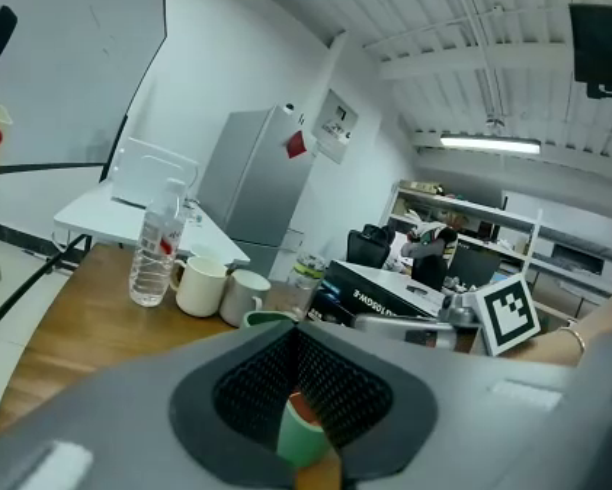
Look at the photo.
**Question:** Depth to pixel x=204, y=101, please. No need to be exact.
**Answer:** 134 cm

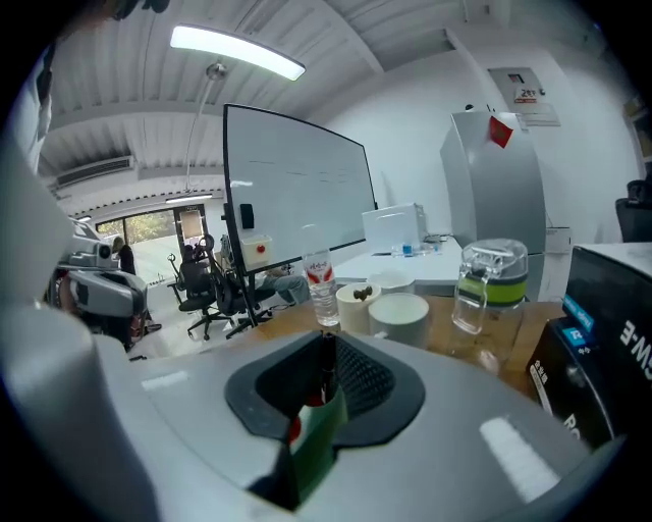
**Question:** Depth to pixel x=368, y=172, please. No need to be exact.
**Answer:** 131 cm

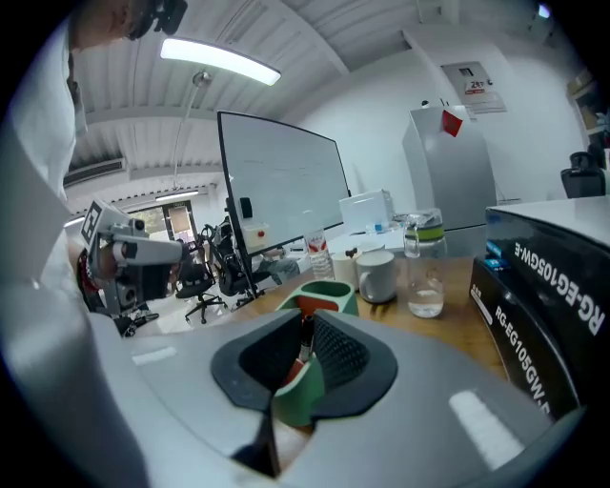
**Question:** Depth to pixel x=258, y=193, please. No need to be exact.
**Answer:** 80 cm

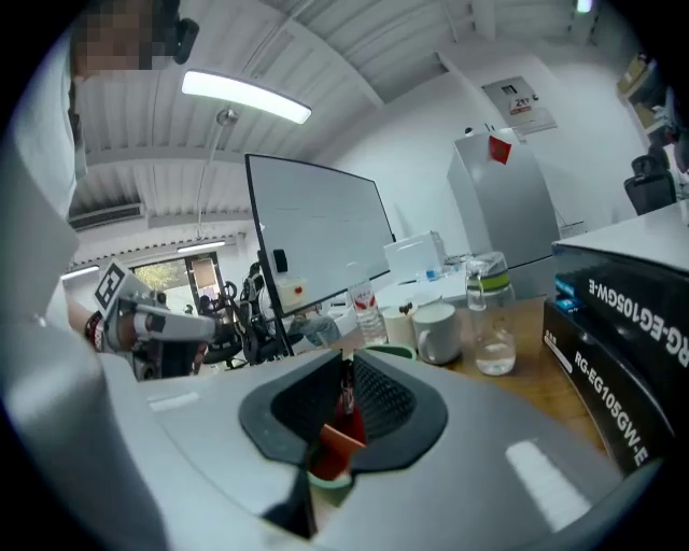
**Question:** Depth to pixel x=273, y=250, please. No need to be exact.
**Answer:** 73 cm

